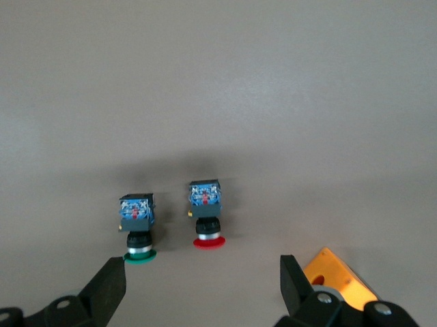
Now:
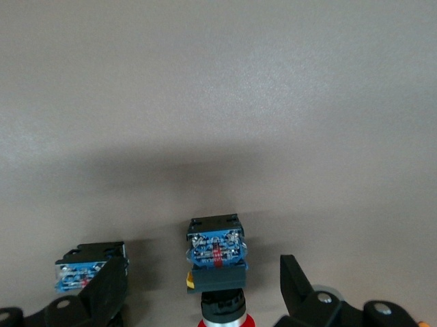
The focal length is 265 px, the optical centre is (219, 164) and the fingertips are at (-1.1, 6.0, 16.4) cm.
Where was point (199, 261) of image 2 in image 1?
[195, 201]
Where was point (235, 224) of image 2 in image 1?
[215, 182]
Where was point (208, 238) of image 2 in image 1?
[200, 188]
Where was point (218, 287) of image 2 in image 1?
[204, 215]
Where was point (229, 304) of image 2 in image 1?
[210, 225]
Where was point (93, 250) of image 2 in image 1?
[137, 195]
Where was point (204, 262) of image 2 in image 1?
[198, 201]
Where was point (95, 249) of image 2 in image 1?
[138, 195]
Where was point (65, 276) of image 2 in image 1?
[124, 206]
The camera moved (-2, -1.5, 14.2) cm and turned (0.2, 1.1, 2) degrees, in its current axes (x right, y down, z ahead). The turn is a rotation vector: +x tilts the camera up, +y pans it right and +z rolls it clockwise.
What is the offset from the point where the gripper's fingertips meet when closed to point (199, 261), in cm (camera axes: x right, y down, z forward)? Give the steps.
Same point in image 1: (195, 201)
Lens distortion: small
Corrected for the turn = (195, 201) rotated by (-0.2, -1.1, -2) degrees = (191, 203)
Parallax in y = 203 - 261 = -58 px
Pixels from centre = 203 - 164 = 39 px
Depth = (focal length · move down - pixels from centre · move ahead) / parallax = (265 · (-1.5) - 39 · 14.2) / (-58) = (-397.5 - 553.8) / (-58) = -951.3 / (-58) = 16.4 cm
Right of the camera = (x - centre x) · depth / focal length = (199 - 219) · 16.4 / 265 = -1.2 cm
Down from the camera = (y - centre y) · depth / focal length = (261 - 164) · 16.4 / 265 = 6.0 cm
Offset = (right, down, depth) - fingertips = (-1.2, 6.0, 16.4) - (-1.1, 6.0, 16.4) = (-0.1, 0.0, 0.0) cm
Between the fingers? yes
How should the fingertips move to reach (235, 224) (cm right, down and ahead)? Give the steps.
Same point in image 1: (215, 182)
Lens distortion: small
Corrected for the turn = (215, 182) rotated by (-0.2, -1.1, -2) degrees = (211, 183)
Parallax in y = 183 - 224 = -41 px
Pixels from centre = 183 - 164 = 19 px
Depth = (focal length · move down - pixels from centre · move ahead) / parallax = (265 · (-1.5) - 19 · 14.2) / (-41) = (-397.5 - 269.8) / (-41) = -667.3 / (-41) = 16.3 cm
Right of the camera = (x - centre x) · depth / focal length = (235 - 219) · 16.3 / 265 = 1.0 cm
Down from the camera = (y - centre y) · depth / focal length = (224 - 164) · 16.3 / 265 = 3.7 cm
Offset = (right, down, depth) - fingertips = (1.0, 3.7, 16.3) - (-1.1, 6.0, 16.4) = (2.1, -2.3, -0.1) cm
Between the fingers? no
